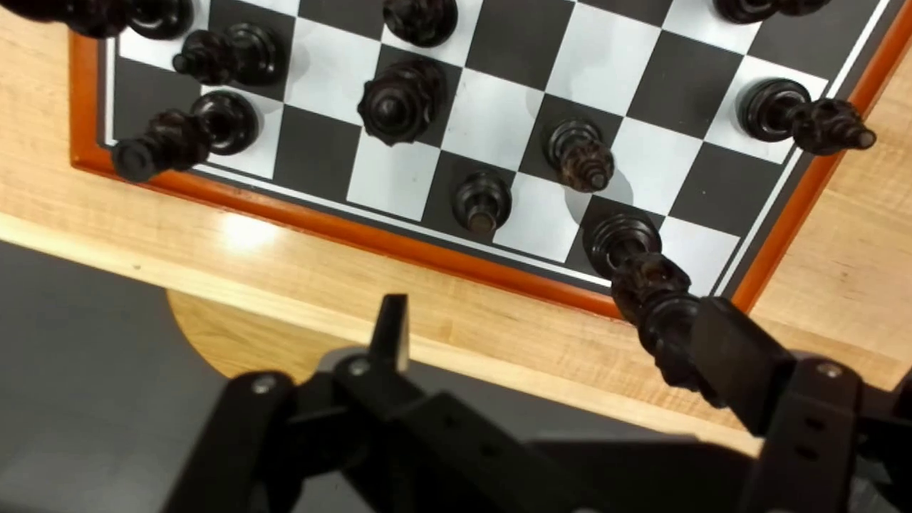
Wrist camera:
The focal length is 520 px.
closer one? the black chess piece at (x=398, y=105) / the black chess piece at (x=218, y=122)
the black chess piece at (x=398, y=105)
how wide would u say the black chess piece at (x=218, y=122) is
2.3 cm
